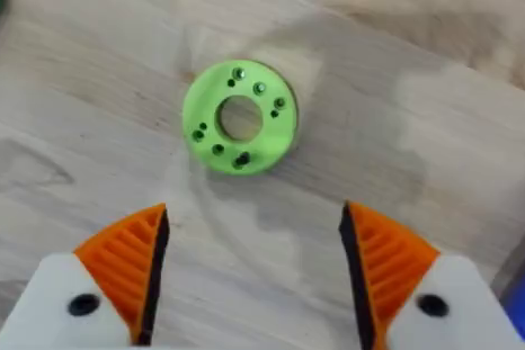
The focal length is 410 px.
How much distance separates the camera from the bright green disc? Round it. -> About 31 centimeters.
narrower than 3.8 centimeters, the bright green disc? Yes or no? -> No.
